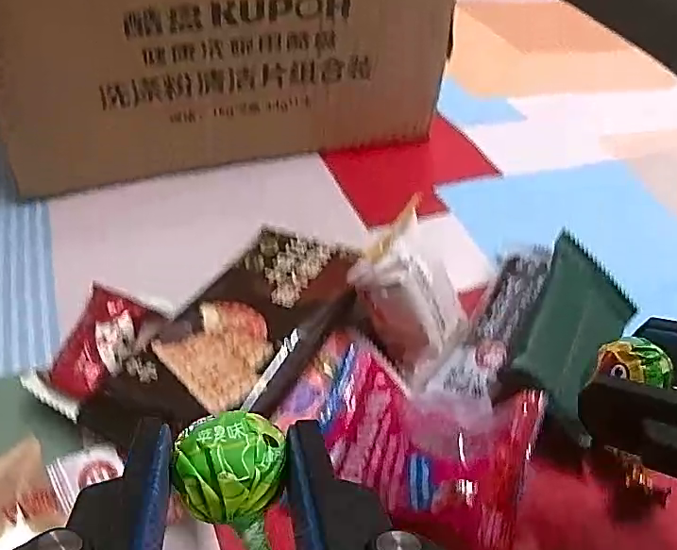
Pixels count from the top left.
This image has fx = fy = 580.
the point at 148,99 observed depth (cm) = 25.0
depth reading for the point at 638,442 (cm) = 12.5
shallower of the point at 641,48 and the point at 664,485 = point at 664,485
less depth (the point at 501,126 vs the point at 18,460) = point at 18,460
